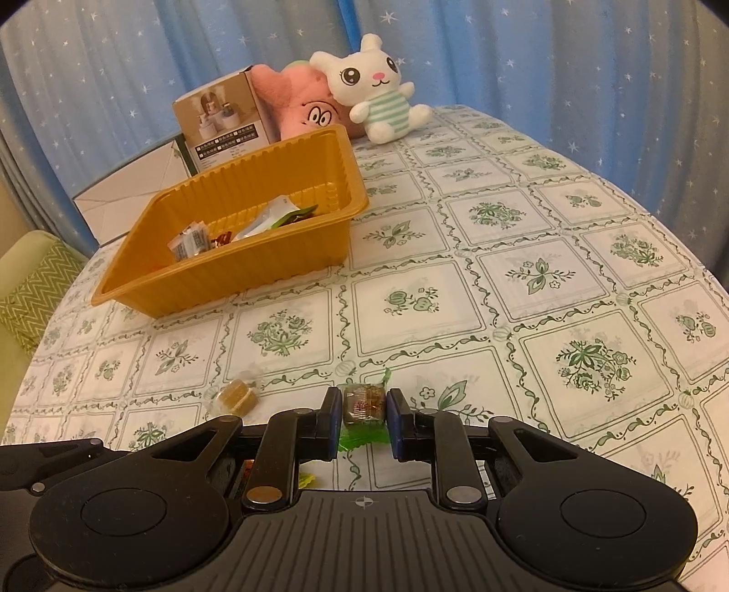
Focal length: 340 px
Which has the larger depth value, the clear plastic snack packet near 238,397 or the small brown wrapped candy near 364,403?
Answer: the clear plastic snack packet
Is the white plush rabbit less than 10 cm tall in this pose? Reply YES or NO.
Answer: NO
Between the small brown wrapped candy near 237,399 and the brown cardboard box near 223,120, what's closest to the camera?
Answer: the small brown wrapped candy
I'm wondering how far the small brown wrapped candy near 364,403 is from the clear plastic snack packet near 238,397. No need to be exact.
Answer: 11 cm
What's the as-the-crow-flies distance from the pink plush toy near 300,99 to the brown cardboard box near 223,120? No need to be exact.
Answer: 13 cm
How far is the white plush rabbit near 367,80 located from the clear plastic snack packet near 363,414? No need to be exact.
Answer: 47 cm
